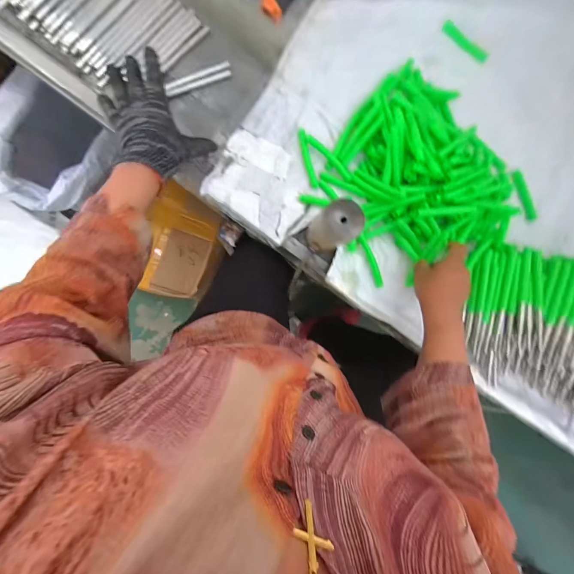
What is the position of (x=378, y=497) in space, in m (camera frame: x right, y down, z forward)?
(0.069, 0.158, 0.211)

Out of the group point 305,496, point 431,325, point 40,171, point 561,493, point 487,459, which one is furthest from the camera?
point 561,493

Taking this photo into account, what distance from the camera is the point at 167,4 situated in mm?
466

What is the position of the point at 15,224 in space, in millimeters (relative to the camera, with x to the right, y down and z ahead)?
(-667, -153, 690)

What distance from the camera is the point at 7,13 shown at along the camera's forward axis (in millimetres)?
431

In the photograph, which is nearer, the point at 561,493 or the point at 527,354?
the point at 527,354

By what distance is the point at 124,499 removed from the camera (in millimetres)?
138

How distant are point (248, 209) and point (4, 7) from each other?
18.52 inches

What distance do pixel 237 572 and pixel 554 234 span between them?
742 mm

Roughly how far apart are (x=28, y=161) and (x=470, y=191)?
106.3 cm

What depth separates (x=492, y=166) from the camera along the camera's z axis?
49.8 cm

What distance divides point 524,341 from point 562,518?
165.7 centimetres

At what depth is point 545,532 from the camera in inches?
56.69

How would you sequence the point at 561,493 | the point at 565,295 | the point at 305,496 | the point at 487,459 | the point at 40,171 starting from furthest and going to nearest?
1. the point at 561,493
2. the point at 40,171
3. the point at 565,295
4. the point at 487,459
5. the point at 305,496

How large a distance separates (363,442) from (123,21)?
0.70m

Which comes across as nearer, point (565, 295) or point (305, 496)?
point (305, 496)

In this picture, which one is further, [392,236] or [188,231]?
[188,231]

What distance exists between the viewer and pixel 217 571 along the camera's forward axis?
12.5 centimetres

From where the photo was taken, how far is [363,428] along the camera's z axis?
267 mm

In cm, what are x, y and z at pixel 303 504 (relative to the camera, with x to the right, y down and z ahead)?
(1.0, 13.8, 17.9)

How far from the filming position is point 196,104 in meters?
0.48

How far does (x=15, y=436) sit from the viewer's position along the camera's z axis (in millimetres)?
136

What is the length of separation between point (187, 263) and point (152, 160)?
510mm
